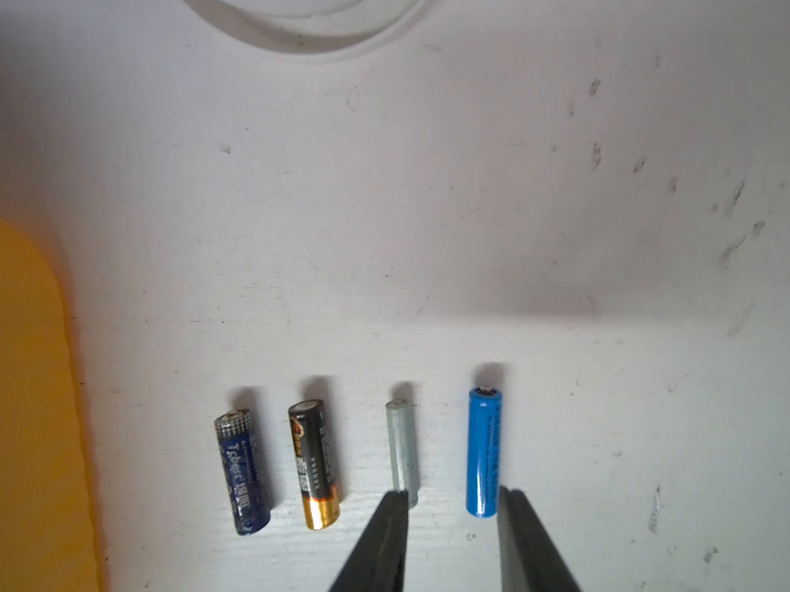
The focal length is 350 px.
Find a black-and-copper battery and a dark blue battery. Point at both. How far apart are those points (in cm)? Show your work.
Black-and-copper battery: at (320, 503), depth: about 14.7 cm
Dark blue battery: at (233, 426), depth: about 14.4 cm
Gap across the image: about 4.6 cm
Depth gap = 14.7 - 14.4 = 0.3 cm
Total distance = sqrt(gap across the image^2 + depth gap^2) = sqrt(4.6^2 + 0.3^2) = 4.6 cm
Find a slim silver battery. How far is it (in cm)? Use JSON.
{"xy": [398, 409], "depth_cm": 14.6}
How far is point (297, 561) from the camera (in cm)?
16.3
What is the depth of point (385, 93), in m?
0.14
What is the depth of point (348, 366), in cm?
15.3
